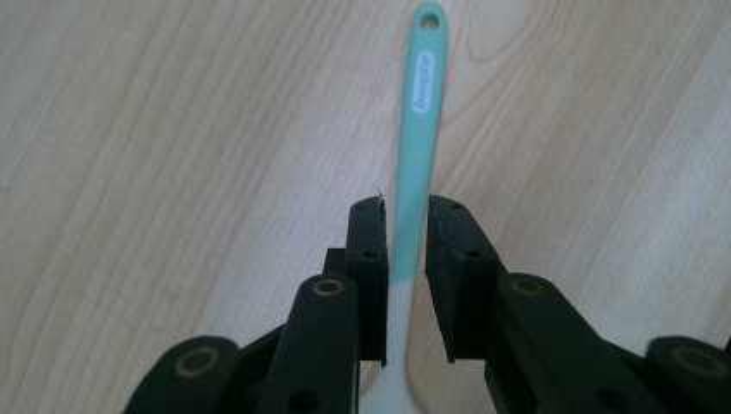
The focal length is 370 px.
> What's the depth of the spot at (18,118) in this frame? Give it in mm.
167 millimeters
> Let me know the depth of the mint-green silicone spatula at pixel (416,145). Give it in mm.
143 millimeters
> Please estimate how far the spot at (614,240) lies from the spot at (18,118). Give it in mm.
255 millimeters
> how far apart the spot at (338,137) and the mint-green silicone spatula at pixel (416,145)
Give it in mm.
31 millimeters
